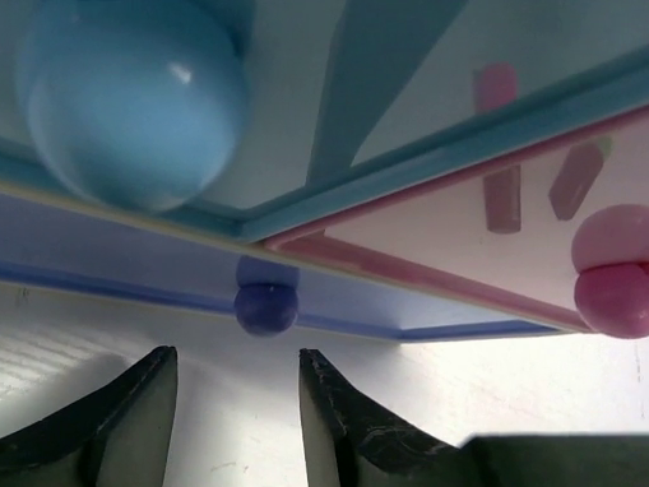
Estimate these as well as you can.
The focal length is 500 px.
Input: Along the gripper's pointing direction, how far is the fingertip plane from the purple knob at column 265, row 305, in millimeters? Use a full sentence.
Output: Only counting the approach direction, the purple knob at column 265, row 305 is forward of the fingertip plane by 11 millimeters.
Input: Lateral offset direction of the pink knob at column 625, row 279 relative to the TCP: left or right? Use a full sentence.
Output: Measured against the claw, the pink knob at column 625, row 279 lies right.
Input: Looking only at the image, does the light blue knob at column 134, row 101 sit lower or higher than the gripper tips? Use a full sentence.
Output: The light blue knob at column 134, row 101 is higher in the image.
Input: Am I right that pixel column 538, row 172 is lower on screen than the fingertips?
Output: No.
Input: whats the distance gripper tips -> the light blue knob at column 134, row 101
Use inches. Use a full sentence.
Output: Right now, the light blue knob at column 134, row 101 is 4.4 inches from the gripper tips.
